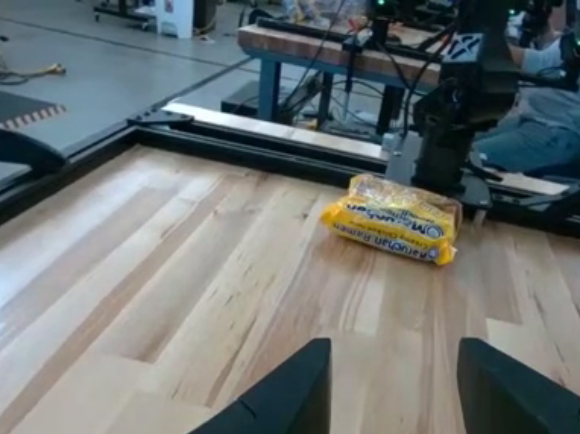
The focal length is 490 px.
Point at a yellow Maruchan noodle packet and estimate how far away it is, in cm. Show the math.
Pixel: (395, 217)
Edges: (338, 200), (456, 235)
Apparent span = sqrt((456 - 338)^2 + (235 - 200)^2) = 123 px
True span ≈ 11.7 cm
Depth = focal length * true span / apparent span = 490 * 11.7 / 123 = 46.6 cm
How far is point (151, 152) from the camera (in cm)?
58.5
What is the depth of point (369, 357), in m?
0.347
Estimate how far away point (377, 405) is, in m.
0.311
